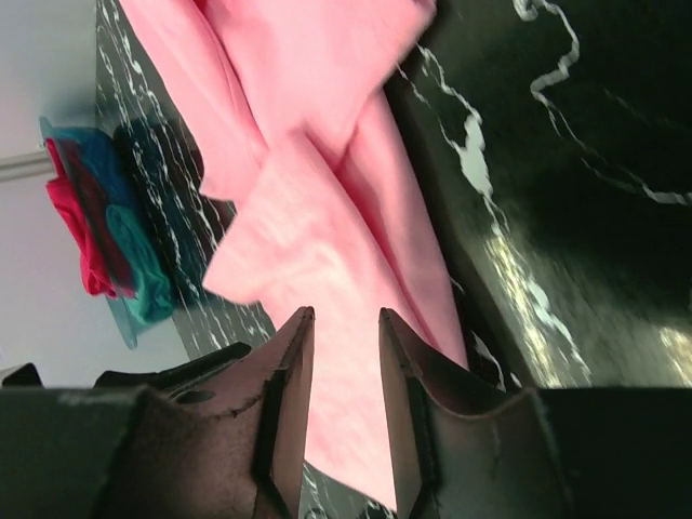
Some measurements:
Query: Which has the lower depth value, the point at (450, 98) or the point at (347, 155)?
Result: the point at (450, 98)
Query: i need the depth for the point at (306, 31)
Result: roughly 190 millimeters
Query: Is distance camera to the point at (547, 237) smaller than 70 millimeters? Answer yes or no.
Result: no
